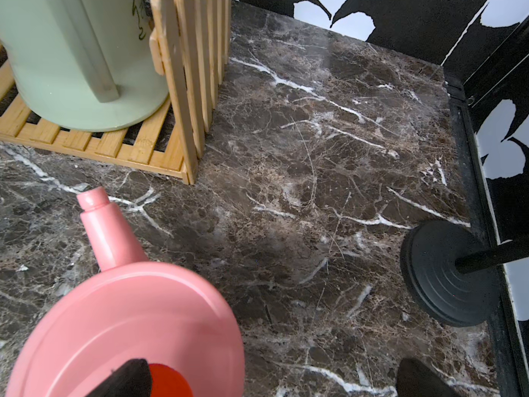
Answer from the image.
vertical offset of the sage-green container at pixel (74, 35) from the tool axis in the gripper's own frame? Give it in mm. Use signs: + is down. -118
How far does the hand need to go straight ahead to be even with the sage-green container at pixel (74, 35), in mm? 156
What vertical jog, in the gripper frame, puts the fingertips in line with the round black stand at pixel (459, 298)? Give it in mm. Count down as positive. 98
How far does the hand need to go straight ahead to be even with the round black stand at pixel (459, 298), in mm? 146
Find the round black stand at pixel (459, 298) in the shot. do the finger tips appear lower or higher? lower
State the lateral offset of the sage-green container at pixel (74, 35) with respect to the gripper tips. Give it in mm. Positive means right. -142
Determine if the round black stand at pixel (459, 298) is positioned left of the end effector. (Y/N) N
